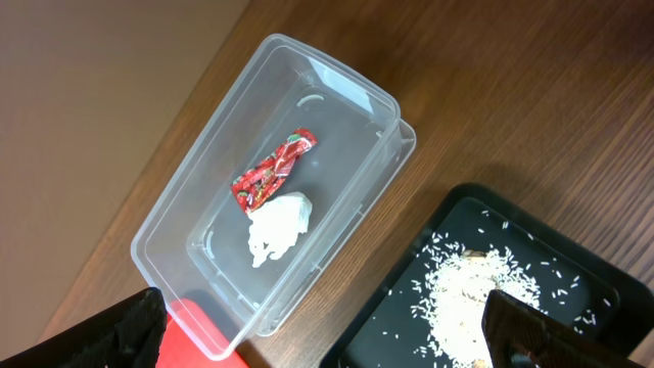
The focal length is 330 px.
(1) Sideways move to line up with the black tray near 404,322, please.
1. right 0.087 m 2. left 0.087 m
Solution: 1
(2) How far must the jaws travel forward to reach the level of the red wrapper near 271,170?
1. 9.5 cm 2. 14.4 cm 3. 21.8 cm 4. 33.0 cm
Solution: 4
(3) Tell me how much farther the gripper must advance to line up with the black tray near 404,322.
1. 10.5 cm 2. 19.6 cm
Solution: 2
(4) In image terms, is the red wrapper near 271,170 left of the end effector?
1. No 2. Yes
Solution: 2
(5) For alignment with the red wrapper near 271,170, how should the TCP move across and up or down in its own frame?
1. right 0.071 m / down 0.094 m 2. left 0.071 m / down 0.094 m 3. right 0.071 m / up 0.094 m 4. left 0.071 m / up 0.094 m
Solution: 2
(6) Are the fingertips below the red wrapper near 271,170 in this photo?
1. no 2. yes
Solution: 2
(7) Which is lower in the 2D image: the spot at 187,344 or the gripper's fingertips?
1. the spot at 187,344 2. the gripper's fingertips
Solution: 1
